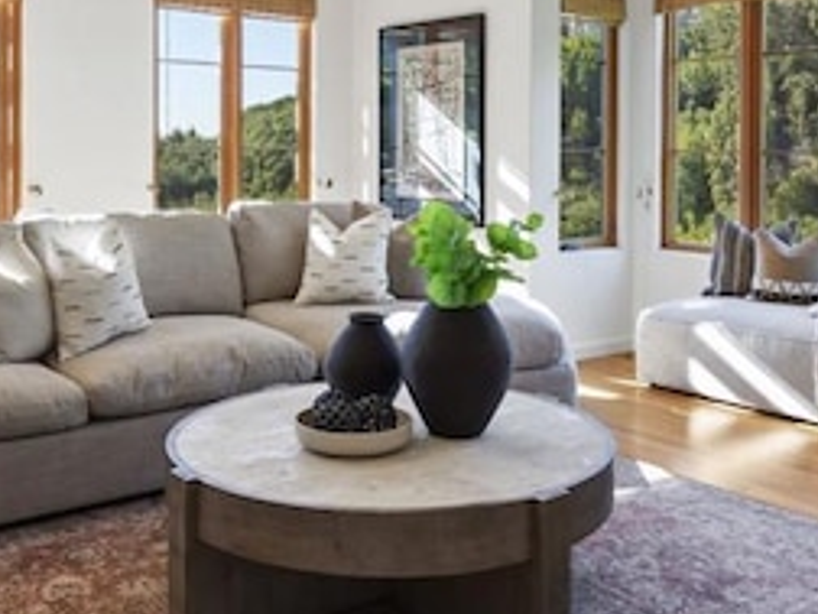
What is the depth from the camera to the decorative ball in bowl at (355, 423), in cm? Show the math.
Edge pixels: (295, 420), (416, 433)
Physical size across the line of sight ~ 30.2 cm
Size in the image = sqrt((416 - 295)**2 + (433 - 420)**2) = 122 px
Focal length ~ 1050 px
Depth = focal length * physical size / size in the image = 1050 * 30.2 / 122 = 259.9 cm
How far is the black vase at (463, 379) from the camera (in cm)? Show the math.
Edge pixels: (456, 306), (456, 440)
Physical size across the line of sight ~ 35.0 cm
Size in the image = 440 - 306 = 134 px
Depth = focal length * physical size / size in the image = 1050 * 35.0 / 134 = 274.3 cm
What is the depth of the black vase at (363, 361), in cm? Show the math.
Edge pixels: (363, 310), (363, 398)
Physical size across the line of sight ~ 23.1 cm
Size in the image = 398 - 310 = 88 px
Depth = focal length * physical size / size in the image = 1050 * 23.1 / 88 = 275.6 cm
